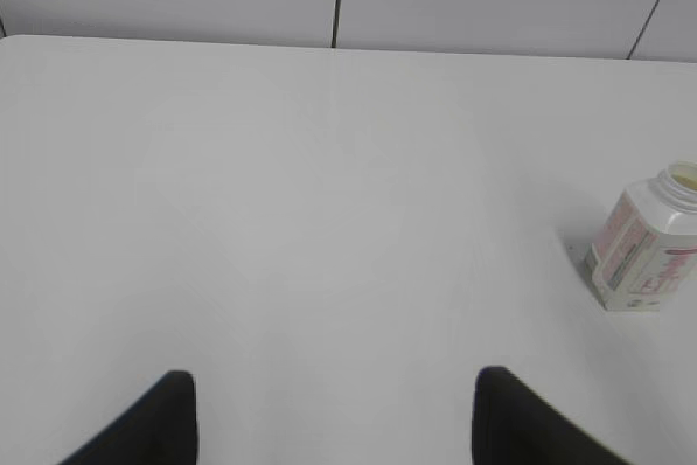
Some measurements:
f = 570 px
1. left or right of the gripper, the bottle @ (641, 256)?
right
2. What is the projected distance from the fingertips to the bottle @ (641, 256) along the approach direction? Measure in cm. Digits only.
27.1
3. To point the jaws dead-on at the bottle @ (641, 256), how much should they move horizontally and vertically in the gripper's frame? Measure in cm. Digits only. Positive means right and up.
(21.4, -7.6)
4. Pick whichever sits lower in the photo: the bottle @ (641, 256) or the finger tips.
the finger tips
